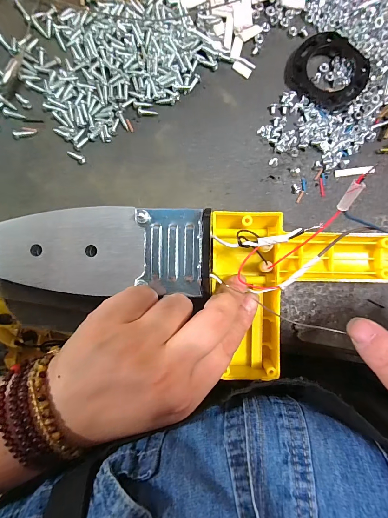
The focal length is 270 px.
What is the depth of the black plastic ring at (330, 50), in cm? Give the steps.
Opposite edges: (299, 45), (355, 98)
True size ≈ 5.9 cm
Size in the image = √((355 − 299)² + (98 − 45)²) = 77 px
Depth = focal length × true size / size in the image = 270 × 5.9 / 77 = 20.7 cm
